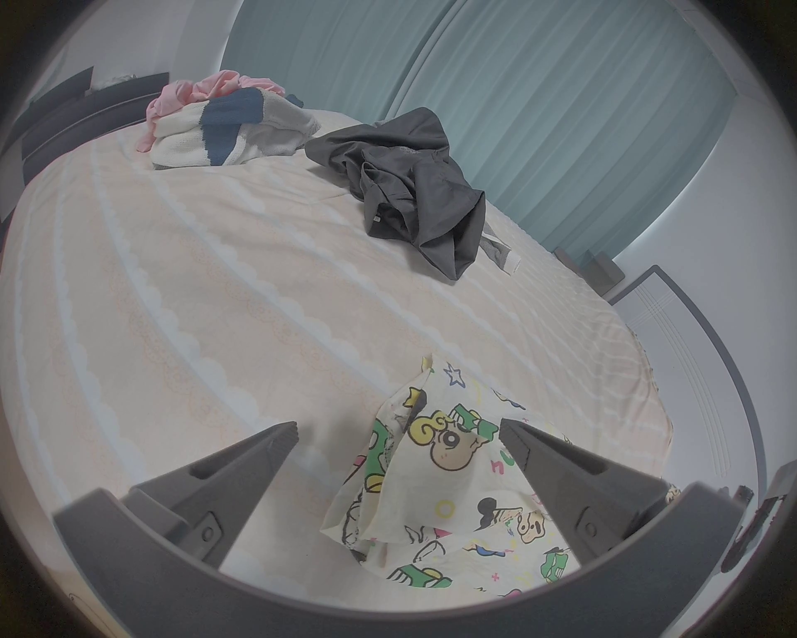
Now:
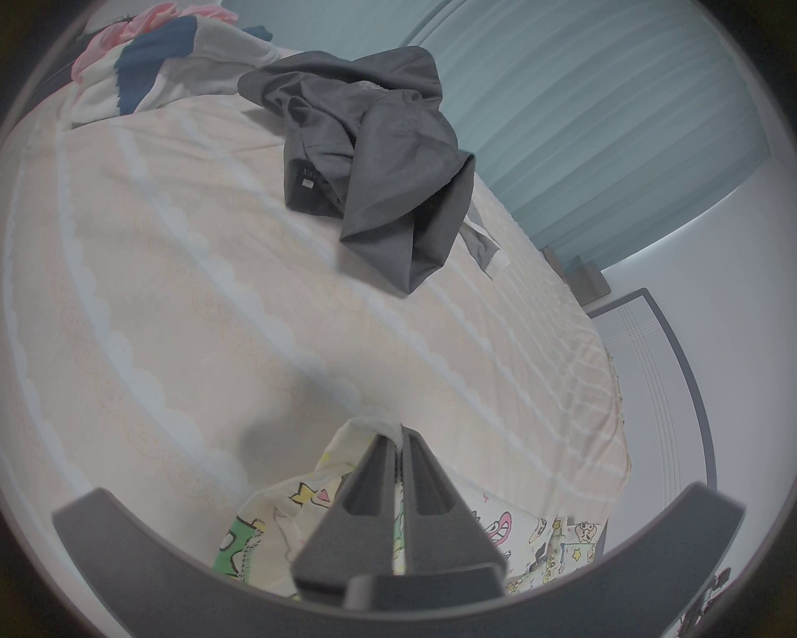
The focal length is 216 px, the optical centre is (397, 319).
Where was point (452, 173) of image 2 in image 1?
[474, 203]
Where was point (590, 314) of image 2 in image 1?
[610, 301]
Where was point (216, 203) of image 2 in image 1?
[328, 231]
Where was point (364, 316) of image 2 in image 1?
[433, 294]
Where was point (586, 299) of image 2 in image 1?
[604, 288]
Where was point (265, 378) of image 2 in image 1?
[388, 323]
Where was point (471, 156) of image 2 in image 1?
[482, 192]
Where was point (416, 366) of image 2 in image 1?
[470, 324]
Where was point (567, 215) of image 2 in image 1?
[569, 214]
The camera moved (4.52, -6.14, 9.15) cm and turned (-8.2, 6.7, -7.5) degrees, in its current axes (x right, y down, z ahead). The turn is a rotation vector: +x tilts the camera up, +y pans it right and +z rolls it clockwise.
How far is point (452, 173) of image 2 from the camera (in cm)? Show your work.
Match in image 1: (474, 203)
Lens distortion: too large to triangulate
Depth ≈ 10.2 cm
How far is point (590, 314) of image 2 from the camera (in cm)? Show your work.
Match in image 1: (610, 301)
Lens distortion: too large to triangulate
Depth ≈ 103.2 cm
